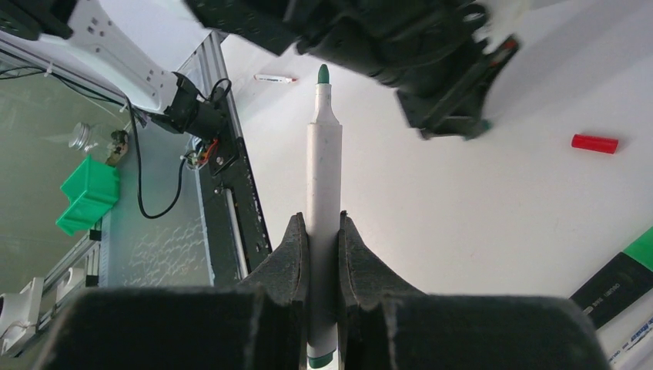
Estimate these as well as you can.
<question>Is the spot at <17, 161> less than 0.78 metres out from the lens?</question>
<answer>Nope.</answer>
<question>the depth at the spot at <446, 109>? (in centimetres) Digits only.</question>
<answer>26.7</answer>
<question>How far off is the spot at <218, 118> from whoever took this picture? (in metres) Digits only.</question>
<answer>0.622</answer>
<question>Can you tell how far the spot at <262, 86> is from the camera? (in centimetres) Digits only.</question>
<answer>60.7</answer>
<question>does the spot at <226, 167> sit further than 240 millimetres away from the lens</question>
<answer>Yep.</answer>
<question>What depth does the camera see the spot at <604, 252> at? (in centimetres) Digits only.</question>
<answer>25.9</answer>
